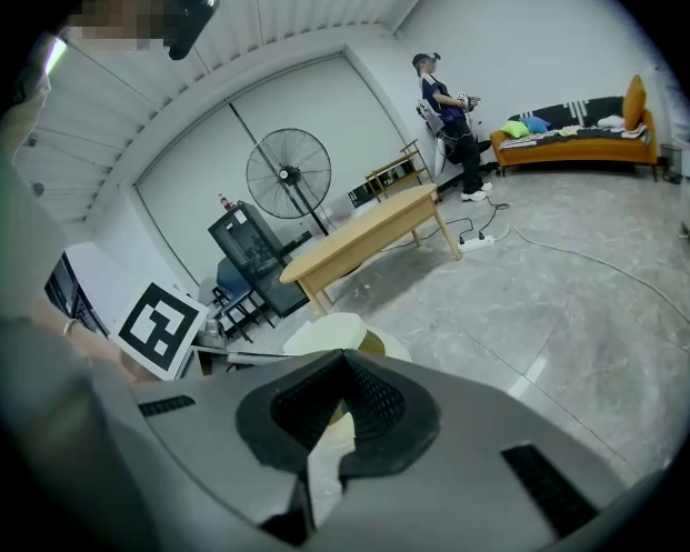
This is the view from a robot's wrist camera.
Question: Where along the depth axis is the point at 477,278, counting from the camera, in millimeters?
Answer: It's about 702 millimeters away.

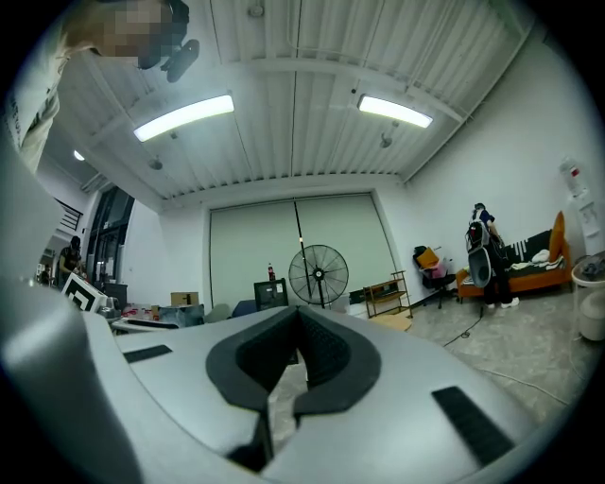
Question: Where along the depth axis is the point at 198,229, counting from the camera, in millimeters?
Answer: It's about 2354 millimeters away.

